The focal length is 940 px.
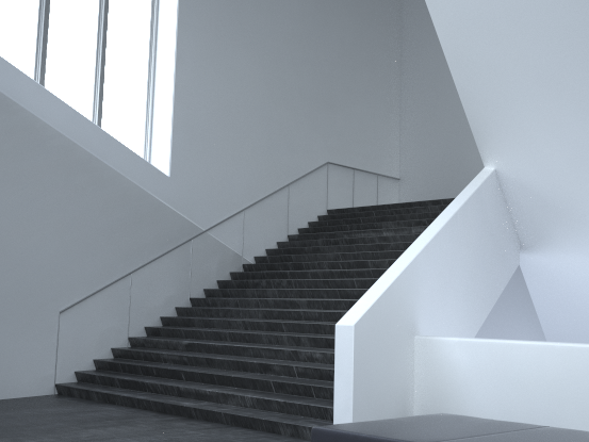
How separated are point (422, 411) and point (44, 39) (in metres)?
8.94

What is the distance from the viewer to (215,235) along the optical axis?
61.1 feet

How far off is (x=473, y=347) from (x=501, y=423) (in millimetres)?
3560

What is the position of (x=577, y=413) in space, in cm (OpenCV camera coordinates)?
(297, 202, 984)

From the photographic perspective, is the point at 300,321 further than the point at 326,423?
Yes

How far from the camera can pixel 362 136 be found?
76.0 feet

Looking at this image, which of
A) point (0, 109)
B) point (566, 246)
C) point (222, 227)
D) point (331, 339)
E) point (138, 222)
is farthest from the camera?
point (222, 227)

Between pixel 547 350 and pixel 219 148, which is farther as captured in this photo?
pixel 219 148

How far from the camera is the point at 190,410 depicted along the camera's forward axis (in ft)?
40.6

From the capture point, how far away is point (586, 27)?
1121 centimetres

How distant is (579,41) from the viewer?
11488mm

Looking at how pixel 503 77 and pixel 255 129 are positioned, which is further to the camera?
pixel 255 129

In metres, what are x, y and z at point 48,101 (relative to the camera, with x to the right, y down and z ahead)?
(-3.90, -1.91, 15.38)

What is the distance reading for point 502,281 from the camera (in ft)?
51.1

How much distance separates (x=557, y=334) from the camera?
18763 millimetres

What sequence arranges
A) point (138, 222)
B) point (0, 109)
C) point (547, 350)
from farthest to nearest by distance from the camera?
point (138, 222), point (0, 109), point (547, 350)

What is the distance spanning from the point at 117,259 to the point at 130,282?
0.51 m

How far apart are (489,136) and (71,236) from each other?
692 centimetres

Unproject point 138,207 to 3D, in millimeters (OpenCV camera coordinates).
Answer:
(-2714, -257, 16954)

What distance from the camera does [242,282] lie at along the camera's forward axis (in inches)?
707

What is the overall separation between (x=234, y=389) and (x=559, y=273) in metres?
6.83

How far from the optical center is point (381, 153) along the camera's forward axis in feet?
78.4

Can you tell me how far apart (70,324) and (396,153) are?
1131 cm
